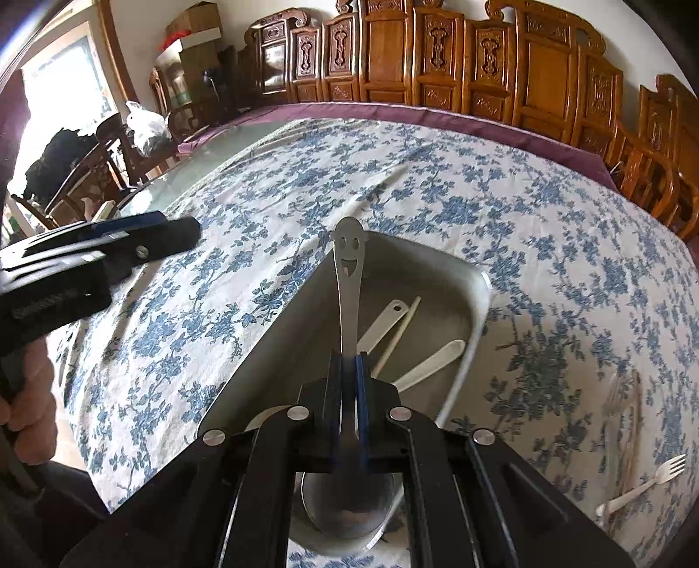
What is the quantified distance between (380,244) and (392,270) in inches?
1.06

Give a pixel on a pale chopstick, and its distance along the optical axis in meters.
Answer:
(400, 330), 0.212 meters

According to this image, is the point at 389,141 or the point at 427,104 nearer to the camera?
the point at 389,141

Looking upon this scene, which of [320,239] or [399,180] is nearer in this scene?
[320,239]

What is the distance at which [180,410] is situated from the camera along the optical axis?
19.4 centimetres

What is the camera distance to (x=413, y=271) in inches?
8.62

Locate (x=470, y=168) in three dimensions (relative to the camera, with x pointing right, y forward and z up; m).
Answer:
(0.192, 0.359, 0.199)

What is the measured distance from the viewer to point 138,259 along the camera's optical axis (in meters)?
0.093

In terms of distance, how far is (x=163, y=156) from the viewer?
122.8 cm

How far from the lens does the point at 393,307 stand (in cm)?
21.7

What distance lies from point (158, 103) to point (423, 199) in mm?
1971

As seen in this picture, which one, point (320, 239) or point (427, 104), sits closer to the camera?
point (320, 239)

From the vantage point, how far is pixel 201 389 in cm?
20.6

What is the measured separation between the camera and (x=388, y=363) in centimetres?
20.1

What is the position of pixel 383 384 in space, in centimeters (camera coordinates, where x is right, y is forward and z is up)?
(1.4, 9.9, -3.4)

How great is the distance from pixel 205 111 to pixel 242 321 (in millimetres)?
1703

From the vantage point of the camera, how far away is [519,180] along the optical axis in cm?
33.3

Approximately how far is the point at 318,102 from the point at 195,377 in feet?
4.538
